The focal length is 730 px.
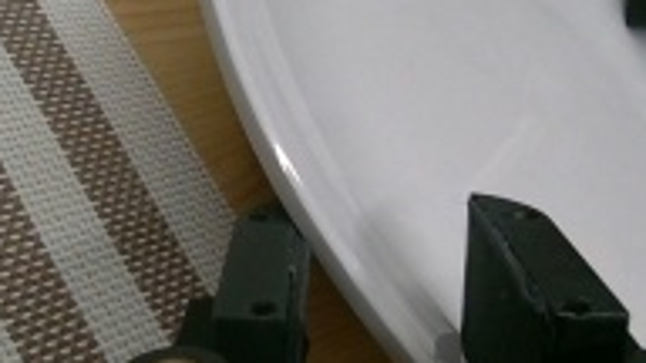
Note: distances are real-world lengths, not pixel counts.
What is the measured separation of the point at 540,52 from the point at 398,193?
90 millimetres

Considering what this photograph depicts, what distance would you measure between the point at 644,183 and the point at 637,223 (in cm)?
1.7

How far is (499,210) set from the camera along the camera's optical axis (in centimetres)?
9.5

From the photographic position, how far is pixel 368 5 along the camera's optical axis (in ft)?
0.56

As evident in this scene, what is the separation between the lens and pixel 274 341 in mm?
72

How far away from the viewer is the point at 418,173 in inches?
6.16

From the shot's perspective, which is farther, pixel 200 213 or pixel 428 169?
pixel 428 169

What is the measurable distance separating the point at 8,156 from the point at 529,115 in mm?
129

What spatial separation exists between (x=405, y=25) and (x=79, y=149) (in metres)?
0.08

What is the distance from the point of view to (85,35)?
0.494 ft

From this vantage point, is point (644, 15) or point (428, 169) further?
point (644, 15)

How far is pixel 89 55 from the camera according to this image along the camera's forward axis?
148mm

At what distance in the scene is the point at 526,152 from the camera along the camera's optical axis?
186 millimetres

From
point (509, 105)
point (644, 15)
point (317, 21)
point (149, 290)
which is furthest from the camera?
point (644, 15)

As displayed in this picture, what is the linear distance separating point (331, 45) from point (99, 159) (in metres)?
0.05

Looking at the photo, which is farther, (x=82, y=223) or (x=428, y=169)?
(x=428, y=169)

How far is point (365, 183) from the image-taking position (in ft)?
0.44

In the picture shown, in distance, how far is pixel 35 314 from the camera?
11.3 cm

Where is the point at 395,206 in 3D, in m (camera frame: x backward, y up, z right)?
(-0.139, -0.005, 0.014)

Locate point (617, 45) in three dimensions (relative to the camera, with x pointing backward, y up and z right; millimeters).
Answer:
(-233, 43, 93)

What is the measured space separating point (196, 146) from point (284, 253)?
70mm

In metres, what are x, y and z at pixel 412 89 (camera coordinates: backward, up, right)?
(-0.169, 0.021, 0.021)

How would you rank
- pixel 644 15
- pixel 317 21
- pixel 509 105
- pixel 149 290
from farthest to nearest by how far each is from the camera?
pixel 644 15 > pixel 509 105 > pixel 317 21 > pixel 149 290
